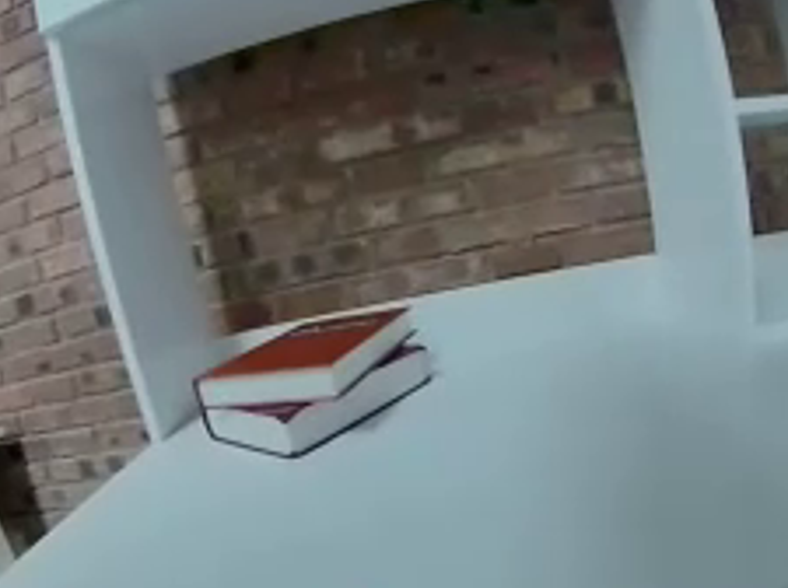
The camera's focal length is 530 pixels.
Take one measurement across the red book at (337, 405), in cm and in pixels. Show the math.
Real size ≈ 24.0 cm
Edges: (229, 440), (429, 376)
Size in pixels = √((429 − 229)² + (440 − 376)²) = 210 px
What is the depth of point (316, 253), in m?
0.849
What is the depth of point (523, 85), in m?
0.735
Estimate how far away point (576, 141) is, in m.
0.746
